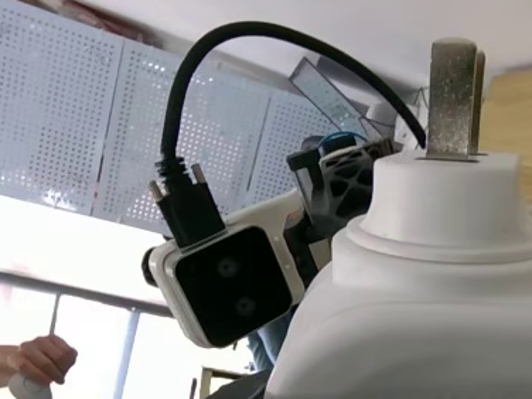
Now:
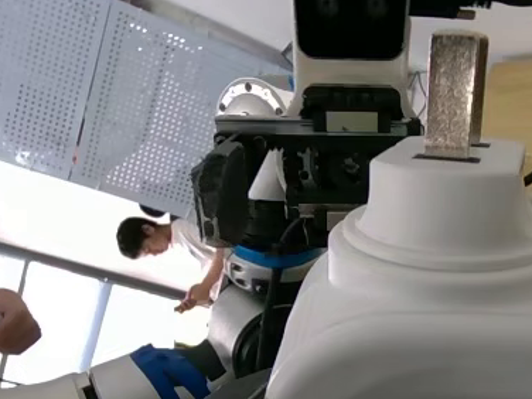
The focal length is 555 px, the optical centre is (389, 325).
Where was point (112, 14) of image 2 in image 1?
[125, 54]
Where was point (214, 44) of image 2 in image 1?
[223, 75]
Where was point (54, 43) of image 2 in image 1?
[71, 85]
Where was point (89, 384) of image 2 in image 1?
moved
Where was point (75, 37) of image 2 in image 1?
[91, 78]
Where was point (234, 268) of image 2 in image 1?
moved
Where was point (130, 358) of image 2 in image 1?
moved
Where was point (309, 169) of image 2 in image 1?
moved
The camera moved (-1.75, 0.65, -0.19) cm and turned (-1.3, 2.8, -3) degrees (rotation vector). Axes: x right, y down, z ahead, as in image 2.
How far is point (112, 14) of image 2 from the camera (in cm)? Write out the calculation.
In image 1: (125, 54)
Lens distortion: too large to triangulate
Depth: about 116.3 cm
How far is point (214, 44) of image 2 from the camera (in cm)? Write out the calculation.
In image 1: (223, 75)
Lens distortion: small
With the camera's turn undone = (223, 75) rotated by (1.3, -2.8, 3) degrees = (205, 46)
Parallax in x = 205 - 214 = -9 px, too small to triangulate
Depth: about 125.0 cm
